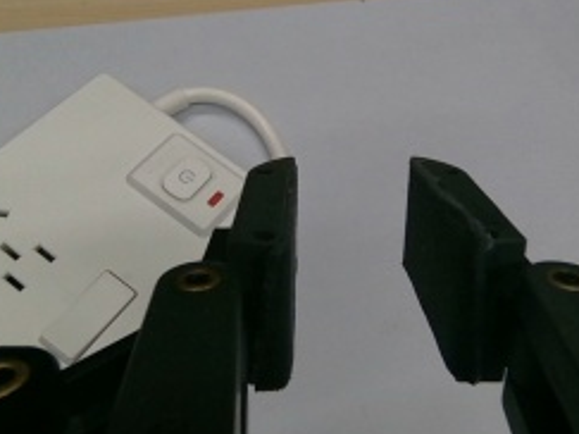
<question>Give me the range from the camera to point (370, 172). A rough figure will do.</question>
<answer>0.24 m</answer>
<question>Compute the depth of point (553, 275) in camera coordinates. A rough figure will do.</question>
<answer>0.07 m</answer>
<question>Where along the depth axis is point (229, 208), counting from the camera? A rough figure will do.</question>
<answer>0.19 m</answer>
<question>is point (103, 234) closer than 0.13 m to the camera
Reply YES or NO.</question>
<answer>NO</answer>
<question>Would point (492, 17) be farther from the viewpoint than point (120, 237)? Reply YES or NO.</question>
<answer>YES</answer>
<question>Looking at this photo, what's the depth of point (98, 318)? A rough figure will do.</question>
<answer>0.17 m</answer>
